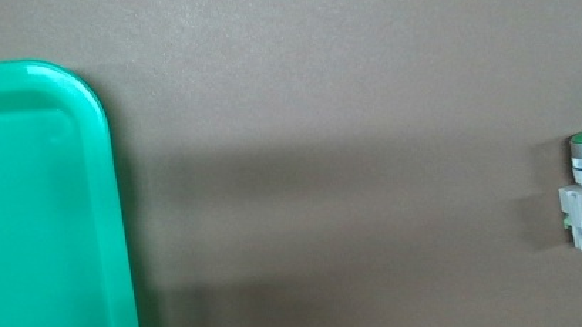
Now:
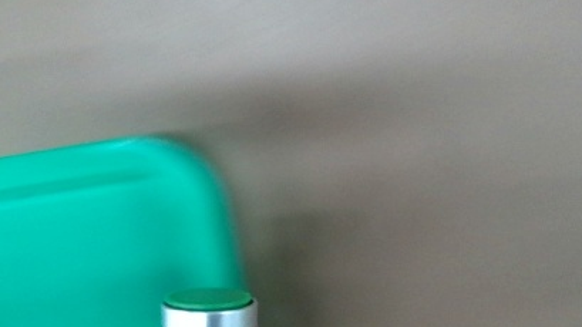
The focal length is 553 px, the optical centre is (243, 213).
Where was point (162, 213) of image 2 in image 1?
[50, 145]
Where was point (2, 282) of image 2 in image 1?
out of view
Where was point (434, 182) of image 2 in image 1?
[291, 132]
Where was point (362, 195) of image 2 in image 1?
[228, 140]
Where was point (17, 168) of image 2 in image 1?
out of view
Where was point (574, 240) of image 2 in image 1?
[411, 193]
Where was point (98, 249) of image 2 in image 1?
out of view
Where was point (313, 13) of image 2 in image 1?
out of view
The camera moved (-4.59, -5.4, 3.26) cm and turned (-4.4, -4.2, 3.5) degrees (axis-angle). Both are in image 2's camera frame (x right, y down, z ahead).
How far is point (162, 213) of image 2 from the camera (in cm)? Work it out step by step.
Same point in image 1: (50, 145)
Lens distortion: small
Without the rotation = (50, 145) rotated by (4.4, 4.2, -3.5) degrees = (87, 114)
Parallax in y = 114 - 213 = -99 px
Pixels from centre = 114 - 213 = -99 px
Depth = (focal length * move down - pixels from centre * move ahead) / parallax = (553 * (-5.4) - (-99) * 3.26) / (-99) = (-2986.2 - (-322.74)) / (-99) = -2663.46 / (-99) = 26.9 cm
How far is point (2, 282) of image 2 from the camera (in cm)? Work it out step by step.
Same point in image 1: out of view, so can't triangulate
Depth by eye ~ 28.3 cm
